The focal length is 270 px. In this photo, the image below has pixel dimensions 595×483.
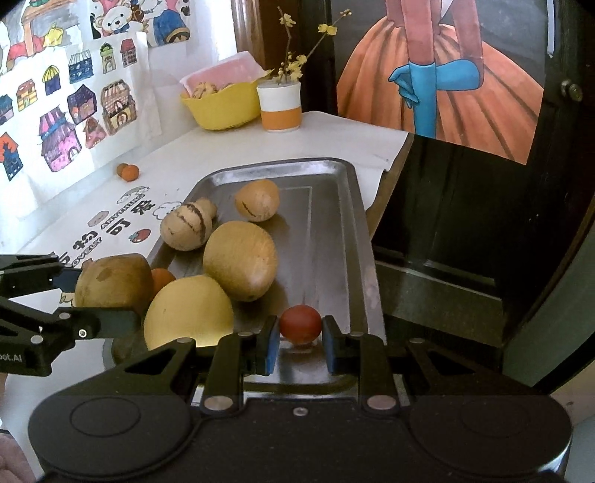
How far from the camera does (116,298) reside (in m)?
0.14

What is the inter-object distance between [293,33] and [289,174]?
56.8 cm

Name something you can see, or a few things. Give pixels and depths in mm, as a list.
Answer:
- small red fruit [300,324]: 136 mm

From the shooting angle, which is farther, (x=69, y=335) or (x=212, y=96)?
(x=212, y=96)

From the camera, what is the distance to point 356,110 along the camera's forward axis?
74.8 centimetres

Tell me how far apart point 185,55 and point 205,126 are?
20.8 cm

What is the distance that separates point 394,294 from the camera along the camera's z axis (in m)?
0.98

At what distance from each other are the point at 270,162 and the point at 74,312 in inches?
11.96

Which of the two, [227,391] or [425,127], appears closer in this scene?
[227,391]

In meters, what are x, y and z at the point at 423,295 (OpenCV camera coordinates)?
(0.457, 0.147, 0.957)

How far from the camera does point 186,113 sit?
1.868 ft

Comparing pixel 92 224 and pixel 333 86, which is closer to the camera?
pixel 92 224

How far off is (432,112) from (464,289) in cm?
67.4

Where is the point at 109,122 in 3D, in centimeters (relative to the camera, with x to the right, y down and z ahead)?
(-36.5, -25.6, 39.5)

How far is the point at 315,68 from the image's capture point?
705mm

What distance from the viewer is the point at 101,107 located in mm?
366

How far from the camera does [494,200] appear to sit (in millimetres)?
698

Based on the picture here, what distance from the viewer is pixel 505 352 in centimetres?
71.9
